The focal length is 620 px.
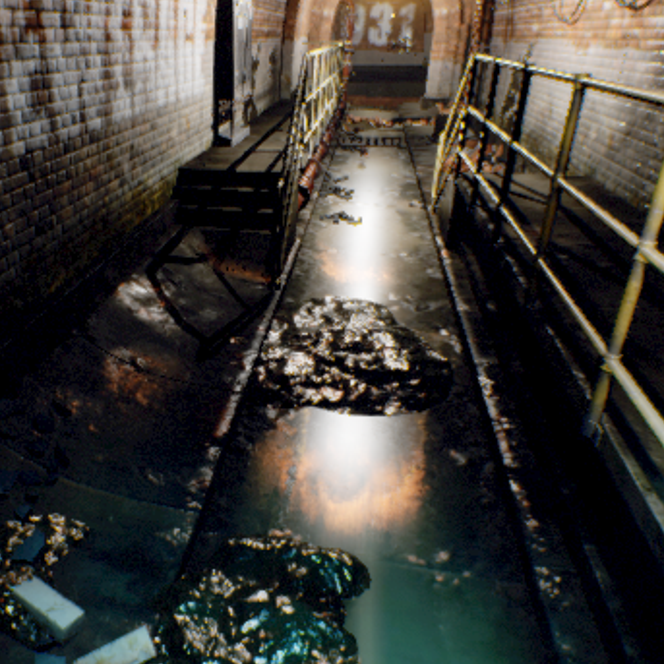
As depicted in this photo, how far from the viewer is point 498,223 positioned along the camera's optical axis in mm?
5013

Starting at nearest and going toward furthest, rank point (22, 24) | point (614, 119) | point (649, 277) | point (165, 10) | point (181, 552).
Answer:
point (181, 552) < point (22, 24) < point (649, 277) < point (165, 10) < point (614, 119)

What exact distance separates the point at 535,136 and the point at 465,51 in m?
11.9

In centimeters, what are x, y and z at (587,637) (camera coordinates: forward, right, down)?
(285, 104, 129)

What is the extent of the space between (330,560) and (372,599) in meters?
0.27

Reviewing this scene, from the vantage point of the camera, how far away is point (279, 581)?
9.80 ft

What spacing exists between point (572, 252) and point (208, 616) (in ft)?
12.0

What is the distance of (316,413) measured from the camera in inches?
175

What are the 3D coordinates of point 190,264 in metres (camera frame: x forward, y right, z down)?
(6.20, -1.47, -0.69)

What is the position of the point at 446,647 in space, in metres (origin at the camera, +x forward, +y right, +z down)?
(2.85, 0.47, 1.39)

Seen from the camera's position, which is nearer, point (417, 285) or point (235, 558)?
point (235, 558)

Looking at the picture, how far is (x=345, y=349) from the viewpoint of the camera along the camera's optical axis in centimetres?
522

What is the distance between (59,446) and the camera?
3.29m

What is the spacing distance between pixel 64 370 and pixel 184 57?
4.58m

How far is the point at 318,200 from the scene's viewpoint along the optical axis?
10.2 metres

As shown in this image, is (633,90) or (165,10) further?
(165,10)

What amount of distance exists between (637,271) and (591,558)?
4.42ft

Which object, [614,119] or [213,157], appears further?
[213,157]

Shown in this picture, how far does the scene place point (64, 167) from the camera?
4269mm

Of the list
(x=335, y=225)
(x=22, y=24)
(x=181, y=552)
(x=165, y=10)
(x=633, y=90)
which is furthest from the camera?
(x=335, y=225)

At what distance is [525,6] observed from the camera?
1110 cm

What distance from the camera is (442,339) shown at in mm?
5737

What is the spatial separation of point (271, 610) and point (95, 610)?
0.79 metres
